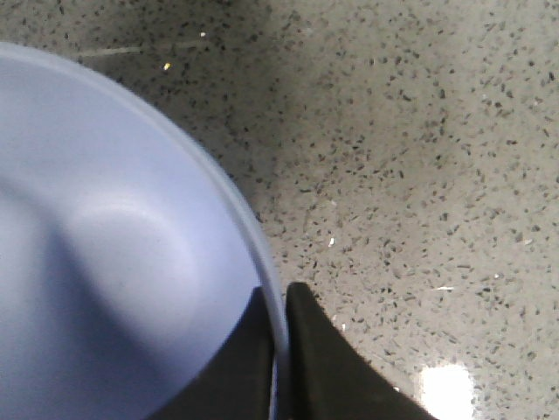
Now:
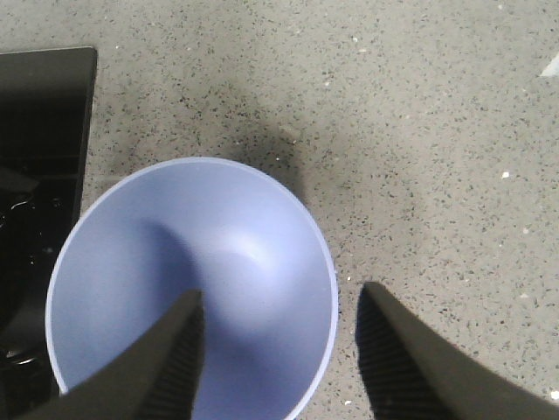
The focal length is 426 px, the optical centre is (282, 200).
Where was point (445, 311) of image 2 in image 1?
[486, 291]
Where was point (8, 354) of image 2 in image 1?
out of view
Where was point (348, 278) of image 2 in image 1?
[331, 243]
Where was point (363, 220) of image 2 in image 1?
[356, 145]
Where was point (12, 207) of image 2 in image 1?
out of view
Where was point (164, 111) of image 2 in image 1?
out of view
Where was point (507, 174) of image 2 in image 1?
out of view
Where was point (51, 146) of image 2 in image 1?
out of view
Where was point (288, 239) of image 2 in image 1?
[213, 206]
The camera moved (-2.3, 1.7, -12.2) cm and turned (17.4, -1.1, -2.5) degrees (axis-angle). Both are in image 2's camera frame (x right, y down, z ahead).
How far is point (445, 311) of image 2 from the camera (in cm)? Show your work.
Same point in image 1: (486, 291)
Lens distortion: small
Without the rotation = (486, 291) rotated by (-17.4, 1.1, 2.5) degrees = (515, 453)
Disparity in y = 453 − 311 = 142 px
Pixels from centre = 453 − 200 = 253 px
Depth = (focal length × move down − pixels from centre × move ahead) ÷ disparity = (426 × 1.7 − 253 × (-12.2)) ÷ 142 = (724.2 − (-3086.6)) ÷ 142 = 3810.8 ÷ 142 = 26.8 cm
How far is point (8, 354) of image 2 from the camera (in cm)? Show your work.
Same point in image 1: out of view, so can't triangulate
Depth ≈ 29.0 cm
